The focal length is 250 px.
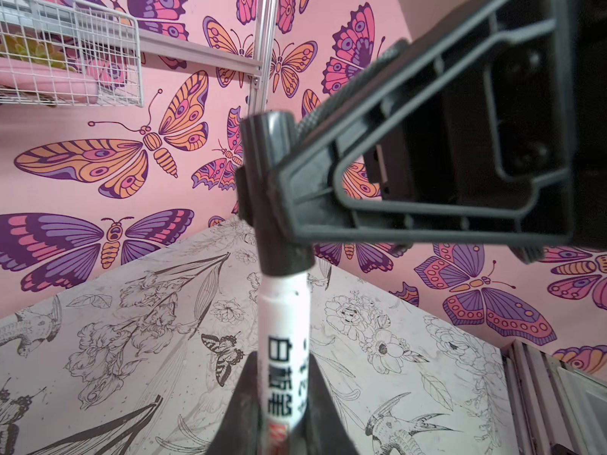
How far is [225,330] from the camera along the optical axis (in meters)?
0.437

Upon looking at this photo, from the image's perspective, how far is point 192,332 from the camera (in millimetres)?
417

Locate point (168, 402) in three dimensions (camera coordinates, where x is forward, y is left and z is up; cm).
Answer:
(32.4, 17.7, -21.4)

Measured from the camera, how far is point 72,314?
0.388m

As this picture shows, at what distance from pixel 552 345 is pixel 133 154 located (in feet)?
2.938

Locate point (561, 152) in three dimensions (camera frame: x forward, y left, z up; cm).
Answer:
(6.9, -6.3, 1.7)

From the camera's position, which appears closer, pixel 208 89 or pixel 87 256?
pixel 87 256

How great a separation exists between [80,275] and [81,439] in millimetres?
286

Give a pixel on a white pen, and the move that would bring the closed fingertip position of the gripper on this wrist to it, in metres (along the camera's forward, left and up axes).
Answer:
[285,315], offset (-0.032, -0.005, 0.029)

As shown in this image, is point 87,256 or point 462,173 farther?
point 87,256

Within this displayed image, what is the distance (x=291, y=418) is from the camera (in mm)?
65

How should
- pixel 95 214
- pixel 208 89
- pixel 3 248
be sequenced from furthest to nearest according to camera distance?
pixel 208 89
pixel 95 214
pixel 3 248

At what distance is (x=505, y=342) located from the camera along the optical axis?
1.974ft

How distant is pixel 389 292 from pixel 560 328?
0.308 m

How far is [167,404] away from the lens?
0.321 m

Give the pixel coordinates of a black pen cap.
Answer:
(272, 189)

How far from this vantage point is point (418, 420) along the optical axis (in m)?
0.392

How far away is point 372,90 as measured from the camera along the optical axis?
5.8cm

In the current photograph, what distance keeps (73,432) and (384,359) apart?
17.58 inches
